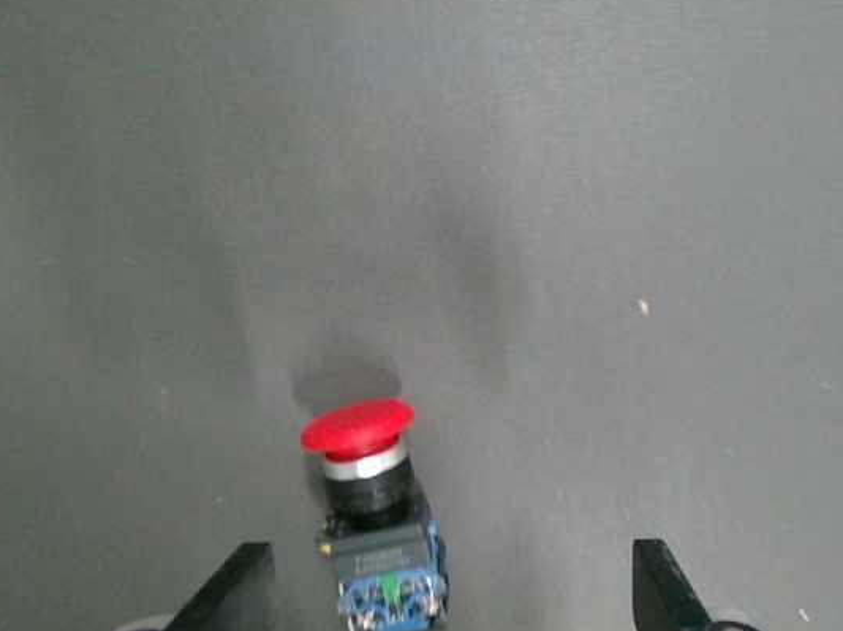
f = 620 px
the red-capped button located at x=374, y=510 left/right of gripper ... left
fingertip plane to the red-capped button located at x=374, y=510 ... 4cm
